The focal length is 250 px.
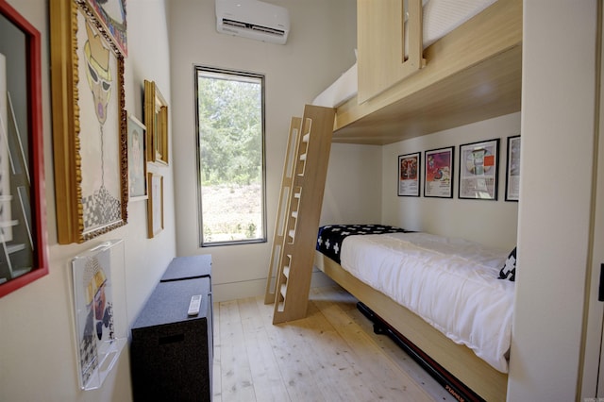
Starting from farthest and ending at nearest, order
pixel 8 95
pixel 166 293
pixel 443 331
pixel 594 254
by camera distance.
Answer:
1. pixel 166 293
2. pixel 443 331
3. pixel 594 254
4. pixel 8 95

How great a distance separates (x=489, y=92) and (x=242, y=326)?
8.50ft

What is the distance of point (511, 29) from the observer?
96 centimetres

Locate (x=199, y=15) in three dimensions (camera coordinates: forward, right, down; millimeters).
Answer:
(2645, -1077, -1951)

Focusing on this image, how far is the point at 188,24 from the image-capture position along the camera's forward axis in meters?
2.62

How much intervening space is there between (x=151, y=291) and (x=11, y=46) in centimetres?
138

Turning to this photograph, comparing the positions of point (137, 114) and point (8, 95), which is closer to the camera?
point (8, 95)

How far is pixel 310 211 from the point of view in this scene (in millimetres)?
2355

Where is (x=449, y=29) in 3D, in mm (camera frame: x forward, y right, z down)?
(1164, 684, -793)

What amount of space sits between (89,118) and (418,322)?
1845 mm

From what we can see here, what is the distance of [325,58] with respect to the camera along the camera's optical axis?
3.12 metres

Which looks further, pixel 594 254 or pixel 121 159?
pixel 121 159

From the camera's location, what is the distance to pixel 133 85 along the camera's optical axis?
1.32 metres

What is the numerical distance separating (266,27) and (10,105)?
2792 millimetres

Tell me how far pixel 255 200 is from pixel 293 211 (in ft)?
2.32

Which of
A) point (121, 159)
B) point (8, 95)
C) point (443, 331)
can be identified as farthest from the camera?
point (443, 331)

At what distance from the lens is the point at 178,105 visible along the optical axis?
2.61 meters

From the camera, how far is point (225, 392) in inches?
60.9

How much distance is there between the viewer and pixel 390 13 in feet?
4.86

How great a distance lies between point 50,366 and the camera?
0.63m

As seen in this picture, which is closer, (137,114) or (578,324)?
(578,324)

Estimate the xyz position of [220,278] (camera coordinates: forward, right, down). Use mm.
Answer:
(2824, -917, 875)

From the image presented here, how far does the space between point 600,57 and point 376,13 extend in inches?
49.9
